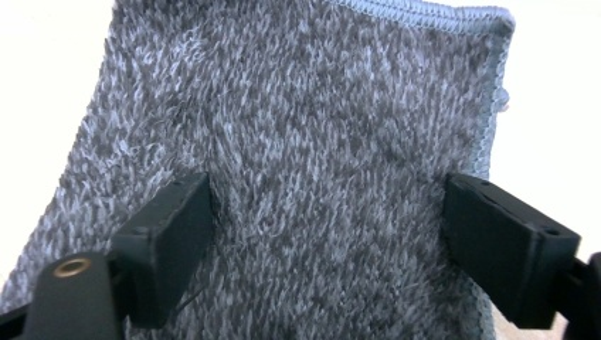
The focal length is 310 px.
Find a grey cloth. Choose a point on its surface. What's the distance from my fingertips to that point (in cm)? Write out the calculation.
Where the fingertips would meet: at (324, 187), depth ≈ 11.2 cm
Grey cloth: at (298, 142), depth ≈ 9.6 cm
Ahead = object depth - fingertip depth = 9.6 - 11.2 = -1.6 cm
Right of the fingertips ≈ -0.9 cm
Down from the fingertips ≈ -1.5 cm
Straight-line distance = sqrt(ahead^2 + right^2 + down^2) = sqrt((-1.6)^2 + (-0.9)^2 + (-1.5)^2) = 2.4 cm
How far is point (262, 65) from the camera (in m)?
0.101
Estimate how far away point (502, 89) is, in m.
0.107
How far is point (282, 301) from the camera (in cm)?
8.9
